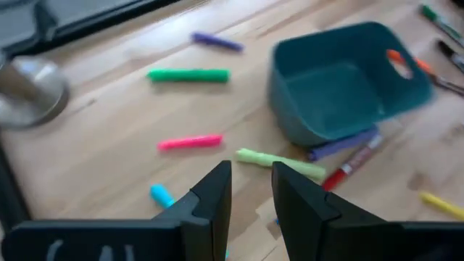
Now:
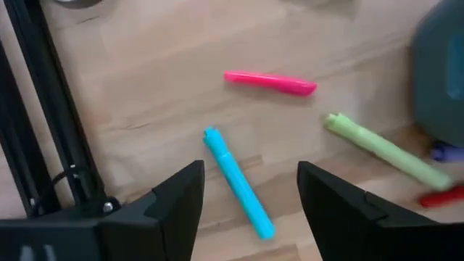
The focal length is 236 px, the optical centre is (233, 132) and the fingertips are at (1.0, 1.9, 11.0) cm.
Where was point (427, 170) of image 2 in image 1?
[311, 168]
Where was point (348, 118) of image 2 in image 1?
[249, 150]
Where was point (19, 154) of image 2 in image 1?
out of view
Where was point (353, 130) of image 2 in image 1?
[255, 156]
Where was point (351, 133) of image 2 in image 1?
[255, 159]
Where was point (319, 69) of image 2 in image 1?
[220, 126]
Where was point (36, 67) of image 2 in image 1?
out of view
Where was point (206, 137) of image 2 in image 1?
[153, 190]
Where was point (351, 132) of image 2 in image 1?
[254, 158]
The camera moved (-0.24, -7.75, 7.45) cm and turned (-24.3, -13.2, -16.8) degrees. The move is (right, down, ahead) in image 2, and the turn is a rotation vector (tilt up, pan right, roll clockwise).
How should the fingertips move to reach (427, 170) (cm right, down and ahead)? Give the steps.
In image 1: (311, 168)
Lens distortion: small
Corrected for the turn = (311, 168) rotated by (24.3, 13.2, 16.8) degrees = (378, 98)
Shift in y = 98 - 170 = -72 px
Pixels from centre = 98 - 132 = -34 px
Depth = (focal length × move down - pixels from centre × move ahead) / shift = (236 × (-7.75) - (-34) × 7.45) / (-72) = (-1829 - (-253.3)) / (-72) = -1575.7 / (-72) = 21.9 cm
Right of the camera ≈ 18.3 cm
Down from the camera ≈ 3.5 cm
From the fingertips = (right, down, depth) - fingertips = (18.3, 3.5, 21.9) - (1.0, 1.9, 11.0) = (17.3, 1.6, 10.9) cm
Between the fingers? no
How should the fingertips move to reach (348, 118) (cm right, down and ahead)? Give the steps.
In image 1: (249, 150)
Lens distortion: small
Corrected for the turn = (249, 150) rotated by (24.3, 13.2, 16.8) degrees = (317, 59)
Shift in y = 59 - 118 = -59 px
Pixels from centre = 59 - 132 = -73 px
Depth = (focal length × move down - pixels from centre × move ahead) / shift = (236 × (-7.75) - (-73) × 7.45) / (-59) = (-1829 - (-543.85)) / (-59) = -1285.15 / (-59) = 21.8 cm
Right of the camera = (x - centre x) × depth / focal length = (348 - 233) × 21.8 / 236 = 10.6 cm
Down from the camera = (y - centre y) × depth / focal length = (118 - 132) × 21.8 / 236 = -1.3 cm
From the fingertips = (right, down, depth) - fingertips = (10.6, -1.3, 21.8) - (1.0, 1.9, 11.0) = (9.6, -3.2, 10.8) cm
Between the fingers? no
